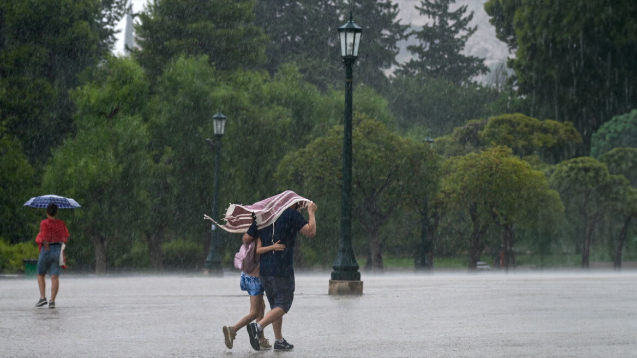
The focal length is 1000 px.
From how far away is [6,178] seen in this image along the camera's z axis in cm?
4184

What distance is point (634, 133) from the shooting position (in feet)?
193

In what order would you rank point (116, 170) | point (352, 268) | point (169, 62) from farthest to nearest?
1. point (169, 62)
2. point (116, 170)
3. point (352, 268)

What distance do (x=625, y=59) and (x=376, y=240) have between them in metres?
25.6

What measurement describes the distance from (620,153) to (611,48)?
9.08 m

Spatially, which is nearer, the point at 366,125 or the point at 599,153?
the point at 366,125

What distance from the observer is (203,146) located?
4675 centimetres

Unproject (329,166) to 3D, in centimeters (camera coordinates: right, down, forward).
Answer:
(49, -54, 4353)

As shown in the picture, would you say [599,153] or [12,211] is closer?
[12,211]

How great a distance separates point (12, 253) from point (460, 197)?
2055 centimetres

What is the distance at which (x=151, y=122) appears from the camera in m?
46.8

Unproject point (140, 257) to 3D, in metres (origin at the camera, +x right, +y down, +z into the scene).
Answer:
(-8.56, 3.79, 47.94)

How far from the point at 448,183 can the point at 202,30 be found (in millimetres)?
20016

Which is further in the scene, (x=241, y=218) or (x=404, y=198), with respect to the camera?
(x=404, y=198)

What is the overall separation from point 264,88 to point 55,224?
115 ft

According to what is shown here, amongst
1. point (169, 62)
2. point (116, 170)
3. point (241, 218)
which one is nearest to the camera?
point (241, 218)

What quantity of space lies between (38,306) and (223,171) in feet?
99.3

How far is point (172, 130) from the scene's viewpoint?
4712 centimetres

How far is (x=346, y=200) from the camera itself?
814 inches

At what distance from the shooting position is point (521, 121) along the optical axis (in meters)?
60.7

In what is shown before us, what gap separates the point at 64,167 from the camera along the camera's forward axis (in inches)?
1678

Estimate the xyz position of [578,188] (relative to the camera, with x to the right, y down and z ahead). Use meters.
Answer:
(13.63, 0.50, 52.19)

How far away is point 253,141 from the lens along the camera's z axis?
46.7 meters
